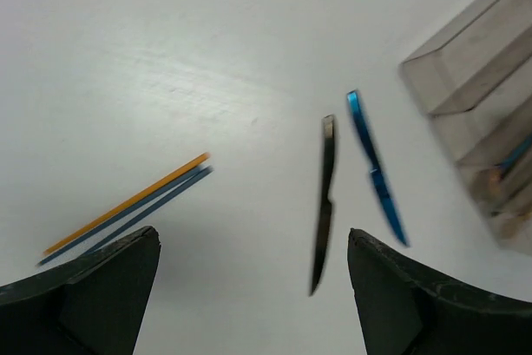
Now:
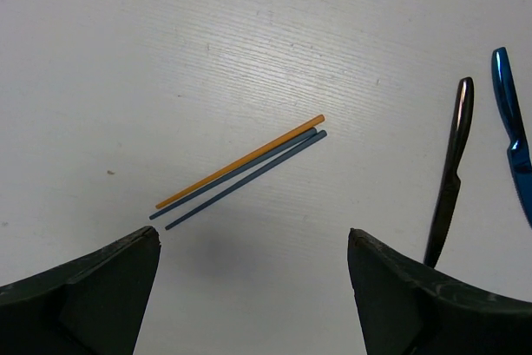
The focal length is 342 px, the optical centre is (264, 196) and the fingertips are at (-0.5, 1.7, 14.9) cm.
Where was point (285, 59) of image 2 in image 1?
[167, 104]
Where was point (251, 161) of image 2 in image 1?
[144, 197]
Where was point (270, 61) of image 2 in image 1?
[152, 106]
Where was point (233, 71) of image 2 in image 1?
[118, 116]
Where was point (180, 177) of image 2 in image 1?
[70, 221]
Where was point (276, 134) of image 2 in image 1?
[165, 172]
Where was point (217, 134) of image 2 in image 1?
[106, 177]
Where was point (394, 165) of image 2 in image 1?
[276, 192]
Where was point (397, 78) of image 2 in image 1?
[271, 117]
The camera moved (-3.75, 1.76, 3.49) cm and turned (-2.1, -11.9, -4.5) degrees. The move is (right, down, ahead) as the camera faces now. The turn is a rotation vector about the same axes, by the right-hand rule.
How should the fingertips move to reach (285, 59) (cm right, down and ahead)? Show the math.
In image 1: (167, 104)
Lens distortion: small
Corrected for the turn = (167, 104) rotated by (2.1, 11.9, 4.5) degrees = (248, 89)
Parallax in x = 248 - 285 = -37 px
Pixels from centre = 248 - 264 = -16 px
Depth = (focal length * move right - pixels from centre * move ahead) / parallax = (342 * (-3.75) - (-16) * 3.49) / (-37) = (-1282.5 - (-55.84)) / (-37) = -1226.66 / (-37) = 33.2 cm
Right of the camera = (x - centre x) * depth / focal length = (285 - 264) * 33.2 / 342 = 2.0 cm
Down from the camera = (y - centre y) * depth / focal length = (59 - 196) * 33.2 / 342 = -13.3 cm
Offset = (right, down, depth) - fingertips = (2.0, -13.3, 33.2) - (-0.5, 1.7, 14.9) = (2.5, -15.0, 18.3) cm
Between the fingers? no
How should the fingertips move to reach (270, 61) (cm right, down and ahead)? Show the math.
In image 1: (152, 106)
Lens distortion: small
Corrected for the turn = (152, 106) rotated by (2.1, 11.9, 4.5) degrees = (233, 91)
Parallax in x = 233 - 270 = -37 px
Pixels from centre = 233 - 264 = -31 px
Depth = (focal length * move right - pixels from centre * move ahead) / parallax = (342 * (-3.75) - (-31) * 3.49) / (-37) = (-1282.5 - (-108.19)) / (-37) = -1174.31 / (-37) = 31.7 cm
Right of the camera = (x - centre x) * depth / focal length = (270 - 264) * 31.7 / 342 = 0.6 cm
Down from the camera = (y - centre y) * depth / focal length = (61 - 196) * 31.7 / 342 = -12.5 cm
Offset = (right, down, depth) - fingertips = (0.6, -12.5, 31.7) - (-0.5, 1.7, 14.9) = (1.1, -14.2, 16.8) cm
Between the fingers? no
